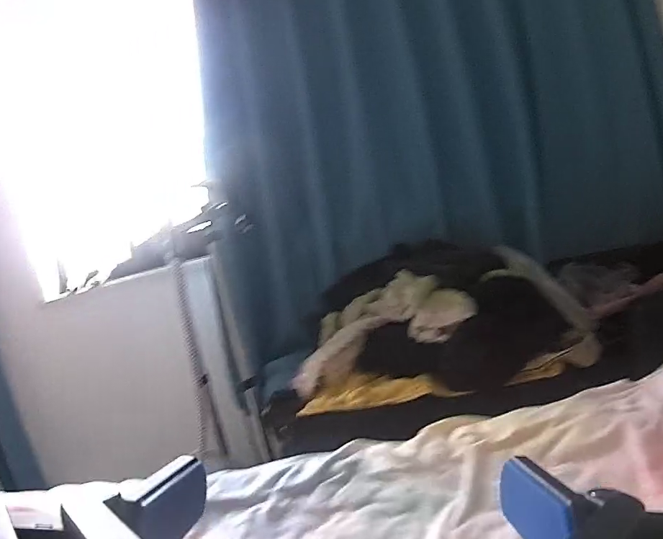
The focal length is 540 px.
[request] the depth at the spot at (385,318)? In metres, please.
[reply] The depth is 1.426 m.
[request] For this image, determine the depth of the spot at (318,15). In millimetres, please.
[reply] 1593 mm from the camera.
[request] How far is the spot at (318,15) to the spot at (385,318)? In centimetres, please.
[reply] ~98.1 cm
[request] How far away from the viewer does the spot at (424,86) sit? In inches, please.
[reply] Approximately 64.4 in.
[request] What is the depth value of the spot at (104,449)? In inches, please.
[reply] Roughly 70.3 in.
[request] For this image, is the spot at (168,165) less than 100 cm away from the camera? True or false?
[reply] false
